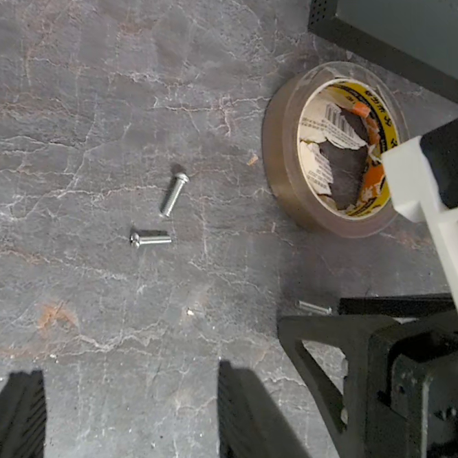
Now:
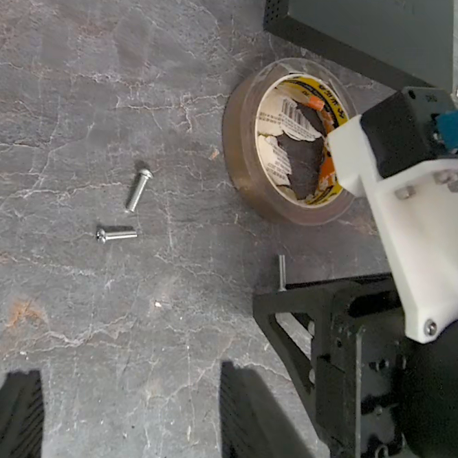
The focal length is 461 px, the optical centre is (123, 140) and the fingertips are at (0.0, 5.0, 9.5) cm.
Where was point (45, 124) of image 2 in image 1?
[81, 123]
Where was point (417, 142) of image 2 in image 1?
out of view
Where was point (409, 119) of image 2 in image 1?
out of view
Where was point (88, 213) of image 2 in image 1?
[122, 216]
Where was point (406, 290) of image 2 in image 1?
out of view
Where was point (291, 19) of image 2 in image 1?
[338, 21]
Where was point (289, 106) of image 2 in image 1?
[332, 112]
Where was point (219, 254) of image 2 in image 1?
[255, 263]
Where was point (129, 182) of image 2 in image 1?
[164, 186]
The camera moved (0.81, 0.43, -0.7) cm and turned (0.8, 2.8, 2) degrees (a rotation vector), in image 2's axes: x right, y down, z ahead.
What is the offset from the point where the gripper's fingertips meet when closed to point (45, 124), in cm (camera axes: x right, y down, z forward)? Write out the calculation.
Match in image 1: (81, 123)
Lens distortion: small
Without the rotation = (81, 123) rotated by (-0.8, -2.8, -2) degrees = (58, 131)
Shift in x = 58 - 45 = 13 px
Pixels from centre = 58 - 123 = -65 px
Depth = (focal length × move right - pixels from centre × move ahead) / shift = (461 × 0.81 - (-65) × (-0.7)) / 13 = (373.41 - 45.5) / 13 = 327.91 / 13 = 25.2 cm
Right of the camera = (x - centre x) × depth / focal length = (45 - 123) × 25.2 / 461 = -4.3 cm
Down from the camera = (y - centre y) × depth / focal length = (124 - 140) × 25.2 / 461 = -0.9 cm
Offset = (right, down, depth) - fingertips = (-4.3, -0.9, 25.2) - (0.0, 5.0, 9.5) = (-4.3, -5.9, 15.7) cm
Between the fingers? no
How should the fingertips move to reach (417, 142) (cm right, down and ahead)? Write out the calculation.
Match in image 1: out of view, so can't triangulate
Depth ≈ 19.2 cm
Right of the camera = (x - centre x) × depth / focal length = (417 - 123) × 19.2 / 461 = 12.2 cm
Down from the camera = (y - centre y) × depth / focal length = (142 - 140) × 19.2 / 461 = 0.1 cm
Offset = (right, down, depth) - fingertips = (12.2, 0.1, 19.2) - (0.0, 5.0, 9.5) = (12.2, -4.9, 9.7) cm
Between the fingers? no
